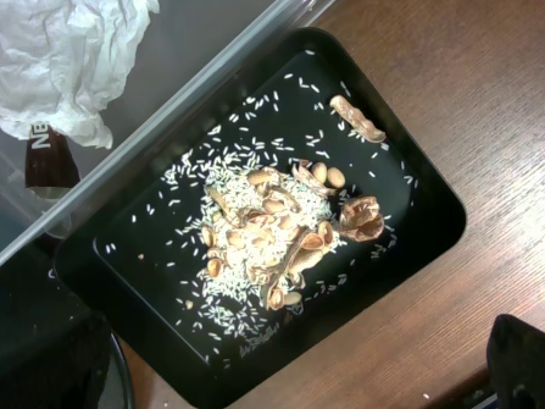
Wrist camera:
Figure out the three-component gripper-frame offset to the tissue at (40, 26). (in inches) 6.2in left, then 2.4in up, then 7.3in forward
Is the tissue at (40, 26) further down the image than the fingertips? no
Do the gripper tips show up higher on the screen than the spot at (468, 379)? yes
